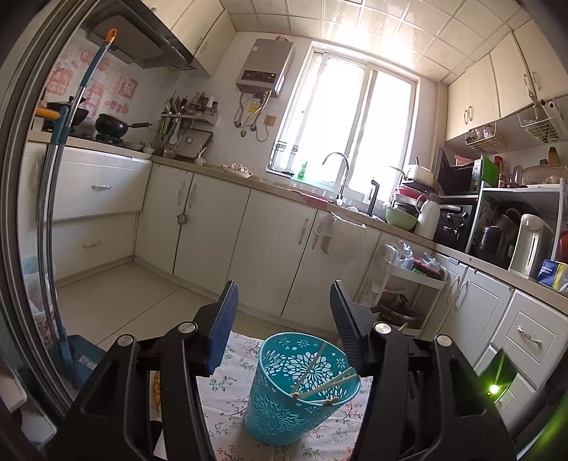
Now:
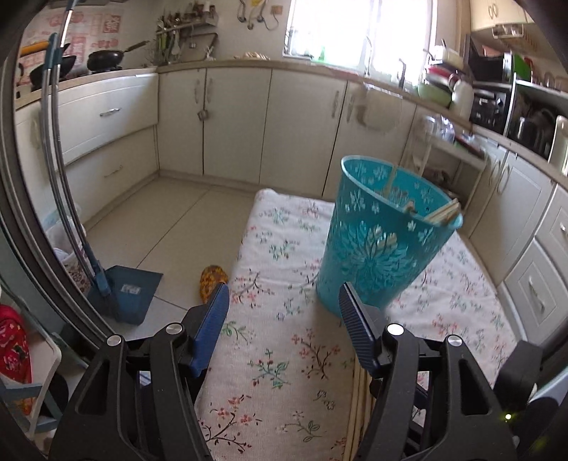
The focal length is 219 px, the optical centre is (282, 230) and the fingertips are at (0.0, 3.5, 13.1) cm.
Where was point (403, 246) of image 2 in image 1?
[294, 413]
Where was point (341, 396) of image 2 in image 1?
out of view
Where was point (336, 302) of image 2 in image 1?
[255, 431]
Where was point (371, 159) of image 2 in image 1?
[295, 334]
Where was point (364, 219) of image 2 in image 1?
[267, 393]
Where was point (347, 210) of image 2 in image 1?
[258, 382]
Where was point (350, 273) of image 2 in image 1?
[262, 418]
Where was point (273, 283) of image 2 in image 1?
[209, 409]
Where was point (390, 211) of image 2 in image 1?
[282, 394]
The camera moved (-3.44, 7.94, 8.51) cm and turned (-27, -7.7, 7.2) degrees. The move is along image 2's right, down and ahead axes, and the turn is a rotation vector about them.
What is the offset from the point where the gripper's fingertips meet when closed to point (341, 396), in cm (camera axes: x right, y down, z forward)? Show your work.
Same point in image 1: out of view, so can't triangulate
Depth ≈ 15.9 cm
Right of the camera ≈ 5.6 cm
Down from the camera ≈ 16.0 cm
Offset = (right, down, depth) - fingertips = (5.6, 16.0, 15.9) - (0.0, 3.5, 13.1) = (5.6, 12.5, 2.8) cm
Would the fingertips close on that exact spot? no
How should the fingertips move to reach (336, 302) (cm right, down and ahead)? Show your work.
Same point in image 1: (255, 431)
Lens distortion: too large to triangulate
Depth ≈ 23.2 cm
Right of the camera ≈ 6.0 cm
Down from the camera ≈ 8.1 cm
Offset = (right, down, depth) - fingertips = (6.0, 8.1, 23.2) - (0.0, 3.5, 13.1) = (6.0, 4.6, 10.1) cm
Would the fingertips close on that exact spot? no
